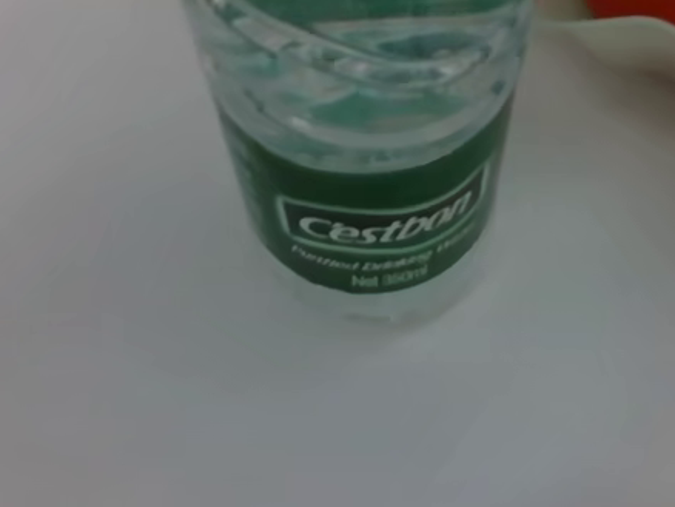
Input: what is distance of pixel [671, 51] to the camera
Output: That's 20.5 centimeters.
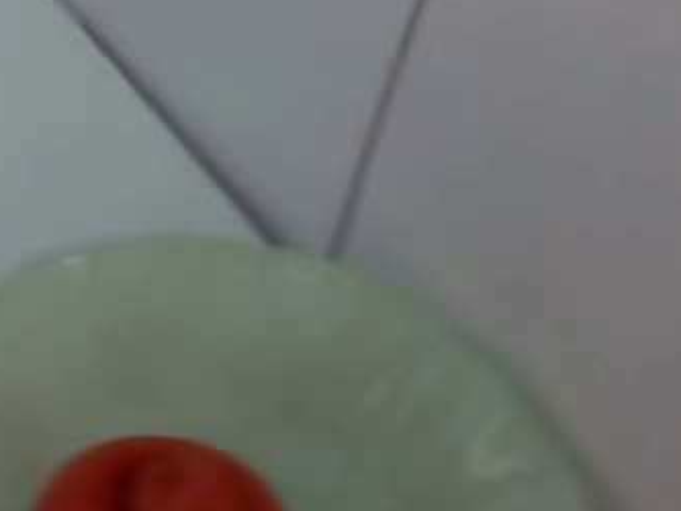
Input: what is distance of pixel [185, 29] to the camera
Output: That's 58.4 centimeters.
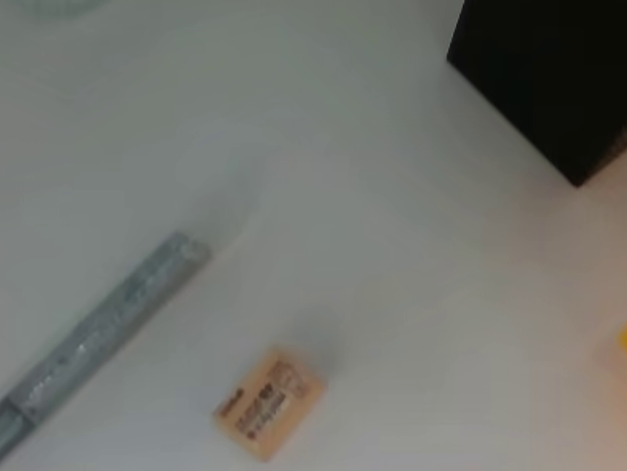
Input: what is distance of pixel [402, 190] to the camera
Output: That's 34.4 centimeters.
